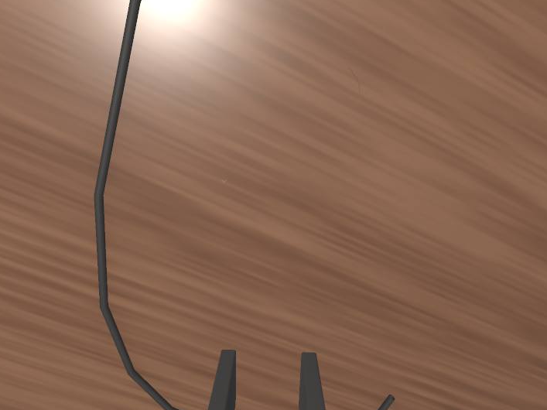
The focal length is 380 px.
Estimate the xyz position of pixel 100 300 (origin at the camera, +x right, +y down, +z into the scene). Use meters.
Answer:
(-0.090, 0.050, 0.197)

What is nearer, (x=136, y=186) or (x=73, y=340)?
(x=136, y=186)

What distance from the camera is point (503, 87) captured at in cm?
17.4

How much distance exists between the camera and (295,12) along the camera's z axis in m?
0.159

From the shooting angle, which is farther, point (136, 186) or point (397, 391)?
point (397, 391)

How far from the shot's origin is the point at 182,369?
0.220m

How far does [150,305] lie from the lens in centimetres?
20.4

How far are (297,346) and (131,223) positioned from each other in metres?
0.116

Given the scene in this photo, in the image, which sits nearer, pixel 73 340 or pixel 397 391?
pixel 73 340

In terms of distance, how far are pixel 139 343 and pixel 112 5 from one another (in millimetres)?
170

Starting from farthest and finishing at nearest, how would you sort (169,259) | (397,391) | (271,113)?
(397,391) > (169,259) > (271,113)

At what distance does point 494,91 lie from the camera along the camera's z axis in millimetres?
175

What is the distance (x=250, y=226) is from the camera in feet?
0.627

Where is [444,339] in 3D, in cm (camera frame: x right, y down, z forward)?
(10.0, 7.9, 22.3)

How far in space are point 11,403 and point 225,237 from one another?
166 millimetres

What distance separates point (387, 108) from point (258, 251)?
0.306 feet

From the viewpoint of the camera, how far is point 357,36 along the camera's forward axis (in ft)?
0.536

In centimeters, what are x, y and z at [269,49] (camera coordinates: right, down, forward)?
(-0.2, -6.7, 16.3)

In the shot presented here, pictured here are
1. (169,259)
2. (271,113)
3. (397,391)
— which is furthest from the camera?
(397,391)

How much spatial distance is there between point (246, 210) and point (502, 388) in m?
0.199

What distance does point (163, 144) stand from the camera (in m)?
0.175

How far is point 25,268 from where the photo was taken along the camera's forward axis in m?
0.193

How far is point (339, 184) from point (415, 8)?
0.082 metres
